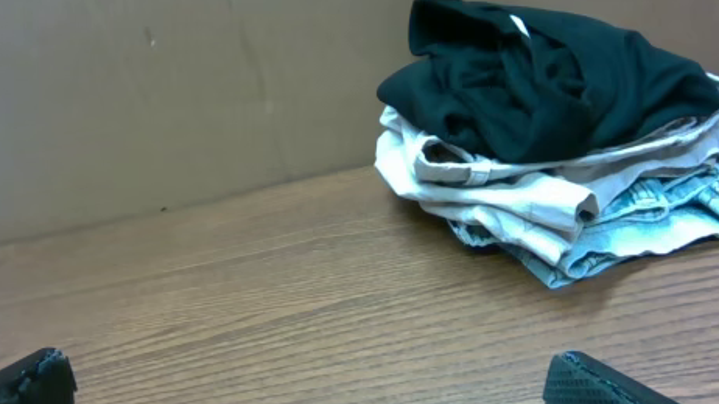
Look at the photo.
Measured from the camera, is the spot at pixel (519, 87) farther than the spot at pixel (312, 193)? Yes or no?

No

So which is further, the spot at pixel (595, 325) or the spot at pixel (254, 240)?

spot at pixel (254, 240)

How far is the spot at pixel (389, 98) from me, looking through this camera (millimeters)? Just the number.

459

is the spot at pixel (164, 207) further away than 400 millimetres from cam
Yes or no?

Yes

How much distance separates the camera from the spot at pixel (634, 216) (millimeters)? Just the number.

373

